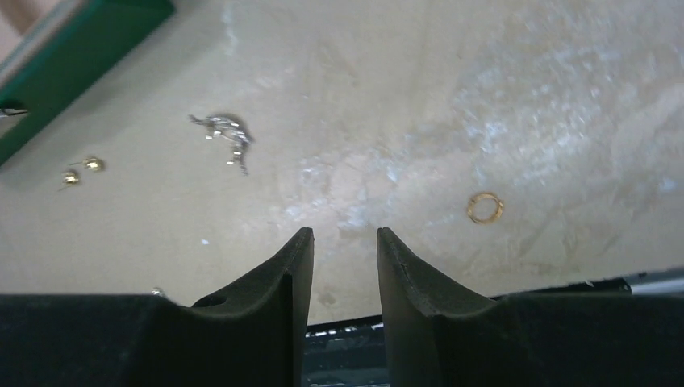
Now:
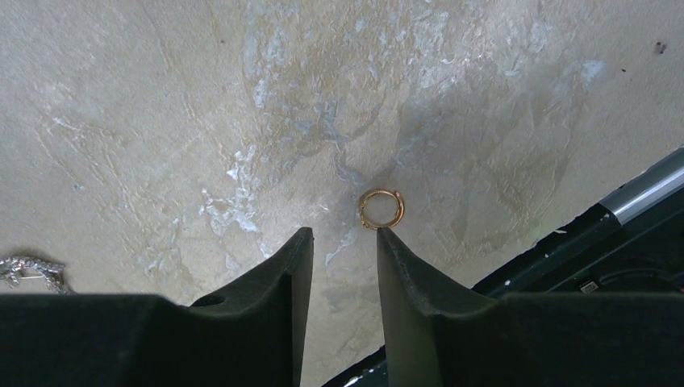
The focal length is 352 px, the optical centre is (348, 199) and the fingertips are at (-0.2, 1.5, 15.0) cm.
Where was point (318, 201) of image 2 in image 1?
[448, 182]
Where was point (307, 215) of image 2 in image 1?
[435, 188]
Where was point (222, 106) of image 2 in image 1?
[430, 92]
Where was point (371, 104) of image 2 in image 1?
[521, 138]
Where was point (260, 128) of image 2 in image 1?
[445, 118]
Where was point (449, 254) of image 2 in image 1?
[507, 262]
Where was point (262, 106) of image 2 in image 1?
[455, 105]
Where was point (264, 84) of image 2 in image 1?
[466, 93]
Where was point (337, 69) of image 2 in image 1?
[515, 107]
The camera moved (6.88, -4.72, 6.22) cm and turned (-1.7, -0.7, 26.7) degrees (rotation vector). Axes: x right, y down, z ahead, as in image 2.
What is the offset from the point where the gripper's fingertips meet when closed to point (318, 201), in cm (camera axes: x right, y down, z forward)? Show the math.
In image 1: (448, 182)
Lens distortion: small
With the camera's turn undone = (448, 182) rotated by (1.7, 0.7, -26.7) degrees = (432, 127)
Shift in x = 432 - 318 = 114 px
Pixels from centre = 432 - 348 = 84 px
Depth = (focal length * move right - pixels from centre * move ahead) / shift = (352 * 6.88 - 84 * 6.22) / 114 = (2421.76 - 522.48) / 114 = 1899.28 / 114 = 16.7 cm
Right of the camera = (x - centre x) * depth / focal length = (318 - 348) * 16.7 / 352 = -1.4 cm
Down from the camera = (y - centre y) * depth / focal length = (201 - 199) * 16.7 / 352 = 0.1 cm
Offset = (right, down, depth) - fingertips = (-1.4, 0.1, 16.7) - (-0.2, 1.5, 15.0) = (-1.2, -1.4, 1.7) cm
Between the fingers? no
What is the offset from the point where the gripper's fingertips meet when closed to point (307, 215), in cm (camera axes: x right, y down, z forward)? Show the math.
In image 1: (435, 188)
Lens distortion: small
With the camera's turn undone = (435, 188) rotated by (1.7, 0.7, -26.7) degrees = (423, 139)
Shift in x = 423 - 307 = 116 px
Pixels from centre = 423 - 348 = 75 px
Depth = (focal length * move right - pixels from centre * move ahead) / shift = (352 * 6.88 - 75 * 6.22) / 116 = (2421.76 - 466.5) / 116 = 1955.26 / 116 = 16.9 cm
Right of the camera = (x - centre x) * depth / focal length = (307 - 348) * 16.9 / 352 = -2.0 cm
Down from the camera = (y - centre y) * depth / focal length = (215 - 199) * 16.9 / 352 = 0.8 cm
Offset = (right, down, depth) - fingertips = (-2.0, 0.8, 16.9) - (-0.2, 1.5, 15.0) = (-1.8, -0.7, 1.9) cm
Between the fingers? no
